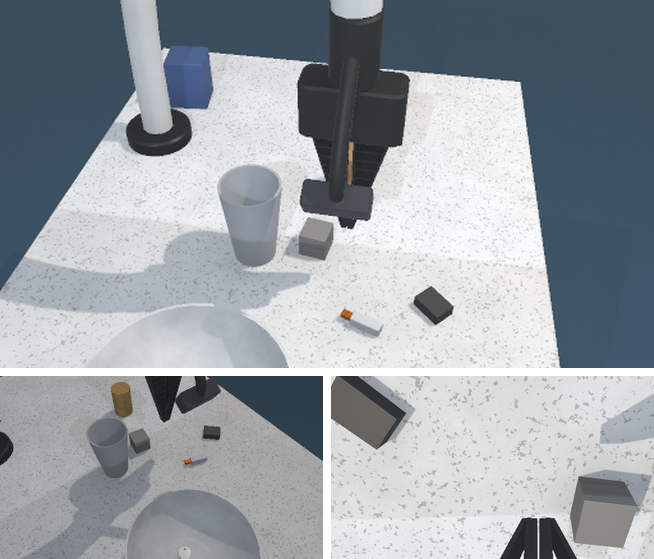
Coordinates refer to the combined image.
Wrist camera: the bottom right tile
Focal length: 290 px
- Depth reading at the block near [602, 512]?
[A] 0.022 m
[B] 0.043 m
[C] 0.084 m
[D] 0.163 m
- [D]
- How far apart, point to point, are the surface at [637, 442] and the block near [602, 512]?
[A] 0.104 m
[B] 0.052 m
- [B]
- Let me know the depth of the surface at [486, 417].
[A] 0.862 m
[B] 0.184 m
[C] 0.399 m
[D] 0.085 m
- [B]
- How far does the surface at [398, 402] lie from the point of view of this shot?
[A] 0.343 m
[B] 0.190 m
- [B]
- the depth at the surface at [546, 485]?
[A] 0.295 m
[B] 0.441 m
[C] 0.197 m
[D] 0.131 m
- [C]
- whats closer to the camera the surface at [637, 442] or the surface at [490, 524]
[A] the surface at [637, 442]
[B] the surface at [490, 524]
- [A]
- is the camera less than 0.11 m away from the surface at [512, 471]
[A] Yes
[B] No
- [B]
